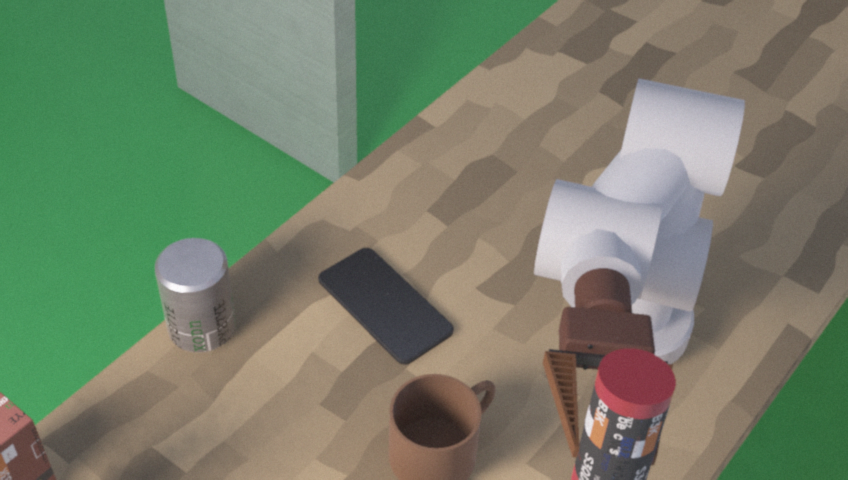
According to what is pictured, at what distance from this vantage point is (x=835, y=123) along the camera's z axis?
60.45 inches

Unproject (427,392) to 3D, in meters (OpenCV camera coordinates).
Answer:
(0.004, 0.153, 1.164)

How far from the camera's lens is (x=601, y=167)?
4.804 feet

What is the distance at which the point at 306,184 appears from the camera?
2.42 m

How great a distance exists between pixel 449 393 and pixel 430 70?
162.0cm

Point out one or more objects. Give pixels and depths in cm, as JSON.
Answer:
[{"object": "can", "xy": [196, 294], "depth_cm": 117.5}, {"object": "phone", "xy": [386, 305], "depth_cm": 129.3}]

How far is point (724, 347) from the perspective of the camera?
1.28 meters

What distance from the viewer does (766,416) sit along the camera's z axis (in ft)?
6.80

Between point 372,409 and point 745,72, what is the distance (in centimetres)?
75.3

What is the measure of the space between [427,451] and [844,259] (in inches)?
23.50

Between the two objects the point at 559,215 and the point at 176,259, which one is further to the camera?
the point at 176,259

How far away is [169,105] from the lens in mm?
2575

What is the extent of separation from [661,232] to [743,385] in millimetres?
215

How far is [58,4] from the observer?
2.81 metres

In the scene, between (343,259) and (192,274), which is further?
(343,259)

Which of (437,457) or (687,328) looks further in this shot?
(687,328)

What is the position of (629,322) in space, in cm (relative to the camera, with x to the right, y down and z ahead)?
(18.1, 7.3, 102.2)

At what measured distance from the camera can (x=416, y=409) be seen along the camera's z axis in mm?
1181
